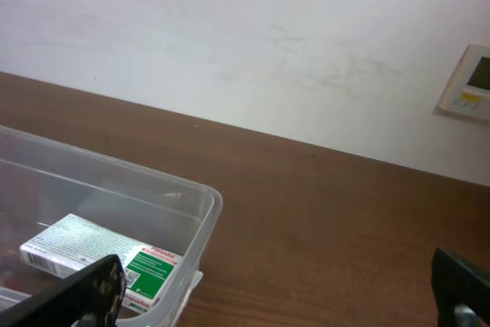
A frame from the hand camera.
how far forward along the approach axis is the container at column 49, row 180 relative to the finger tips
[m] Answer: 0.172 m
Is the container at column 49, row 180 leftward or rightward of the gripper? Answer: Left
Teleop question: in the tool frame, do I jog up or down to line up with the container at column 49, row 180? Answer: Down
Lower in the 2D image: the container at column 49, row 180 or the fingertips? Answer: The fingertips
